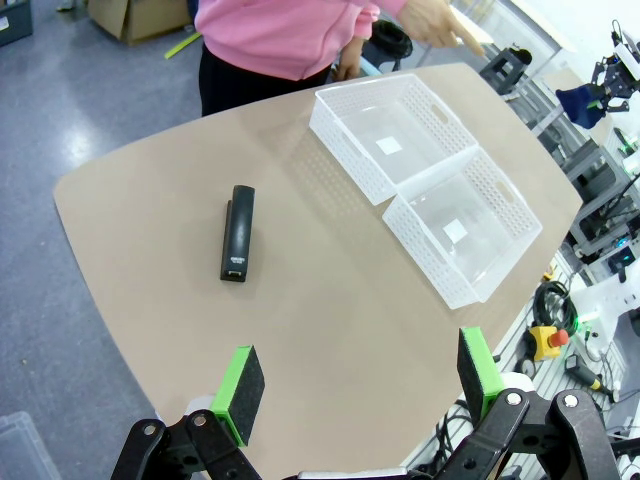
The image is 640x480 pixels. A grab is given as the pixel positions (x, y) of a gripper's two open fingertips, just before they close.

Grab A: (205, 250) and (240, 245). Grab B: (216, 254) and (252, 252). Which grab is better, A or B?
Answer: B

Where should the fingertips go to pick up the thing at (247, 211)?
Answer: [[216, 232], [255, 237]]

